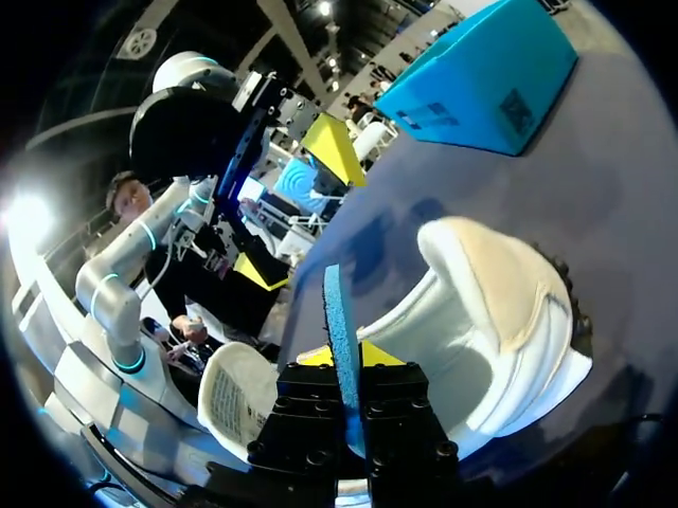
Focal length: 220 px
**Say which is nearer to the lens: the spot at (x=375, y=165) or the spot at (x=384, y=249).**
The spot at (x=384, y=249) is closer to the camera.

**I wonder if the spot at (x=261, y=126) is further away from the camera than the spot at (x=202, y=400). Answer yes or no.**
yes

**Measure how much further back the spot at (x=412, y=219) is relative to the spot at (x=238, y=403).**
The spot at (x=412, y=219) is farther by 245 millimeters.

